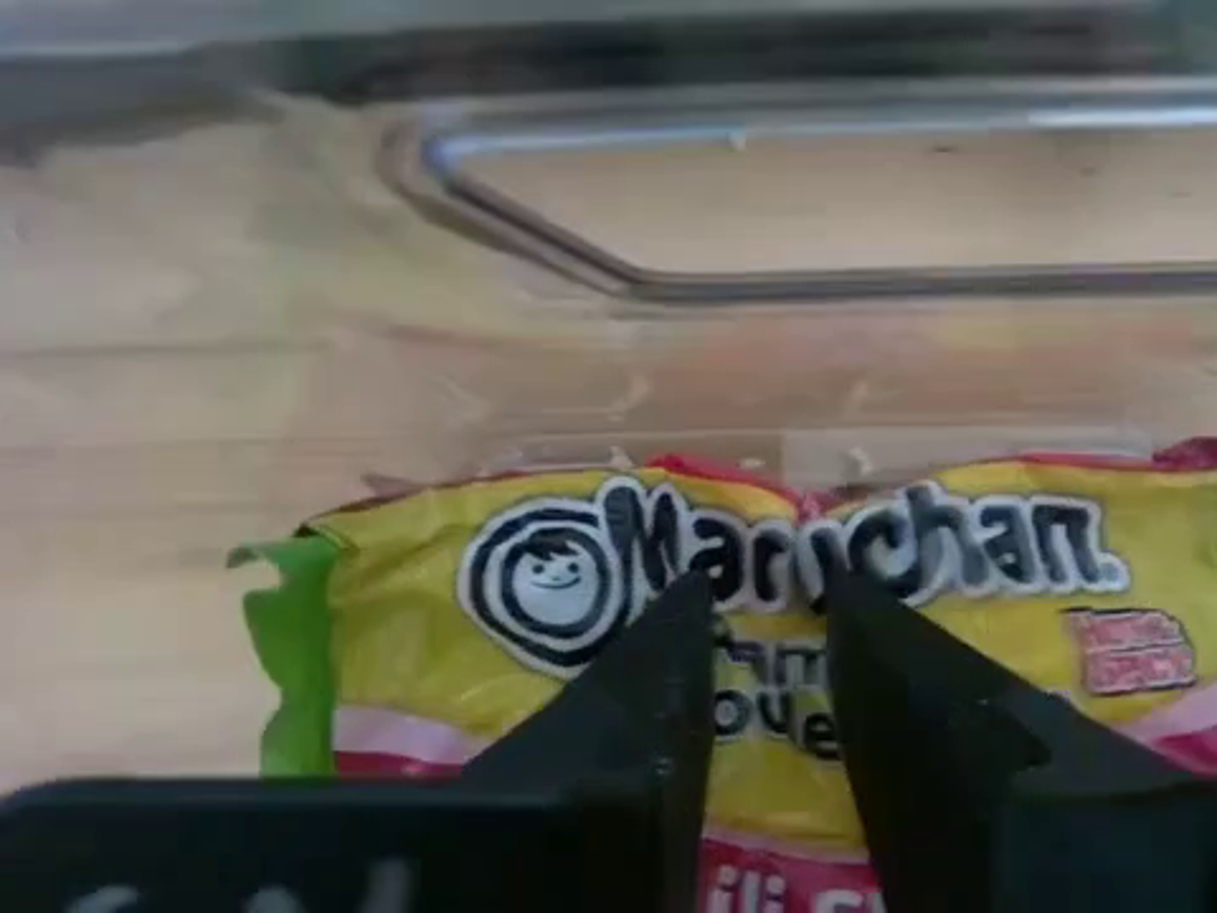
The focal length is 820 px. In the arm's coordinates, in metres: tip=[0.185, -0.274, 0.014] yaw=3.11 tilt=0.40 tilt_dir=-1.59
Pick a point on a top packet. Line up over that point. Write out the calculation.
Top packet: at (985, 571)
Spot straight below the gripper: (777, 600)
Offset right in the picture ≈ 0.027 m
Offset up in the picture ≈ 0.004 m
Picture right, in the arm's axes = (cos(yaw), sin(yaw)) = (cos(3.11), sin(3.11)) = (-1.000, 0.032)
Picture up, in the arm's axes = (-sin(yaw), cos(yaw)) = (-0.032, -1.000)
Move = offset right · picture right + offset up · picture up = 0.027 · (-1.000, 0.032) + 0.004 · (-0.032, -1.000) = (-0.027, -0.003) m
Target = tip + move = (0.185, -0.274) + (-0.027, -0.003) = (0.158, -0.277) m
Distance to move = √((-0.027)² + (-0.003)²) = 0.027 m
Already lined up (within 0.02 m)? 0.027 ≥ 0.02, so no
